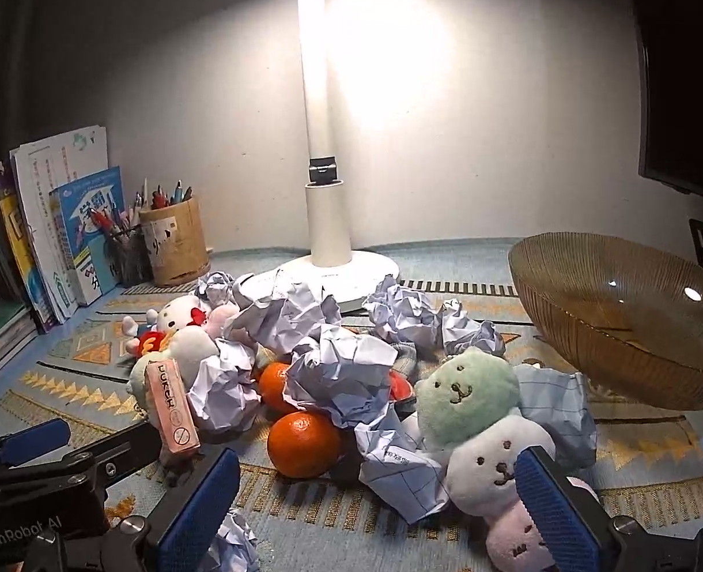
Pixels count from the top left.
Can you tell me which is farther away, the loose paper ball near [229, 555] or the white desk lamp near [324, 265]? Answer: The white desk lamp sits farther back.
Can you tell me which is farther away, the pink card box near [171, 405] or the white cat plush near [174, 317]? Answer: The white cat plush sits farther back.
Can you tell me which is farther away, the spot at [122, 273] or the stacked bear plush near [486, 437]? Answer: The spot at [122, 273] sits farther back.
Can you tell me which is farther away, the spot at [282, 312] or the spot at [365, 112]? Answer: The spot at [365, 112] sits farther back.
Can you tell me which is farther away, the spot at [473, 503] or the spot at [267, 242]? Answer: The spot at [267, 242] sits farther back.
How far back from the lens is the spot at [425, 97]? Answer: The spot at [425, 97] sits about 15.6 inches away.
From this vantage point, how far off is the spot at [378, 173]? Answer: 17.7 inches or so.
Estimate the real-world distance between the pink card box near [171, 405] and the white desk lamp near [324, 265]. Answer: Approximately 11.0 inches.
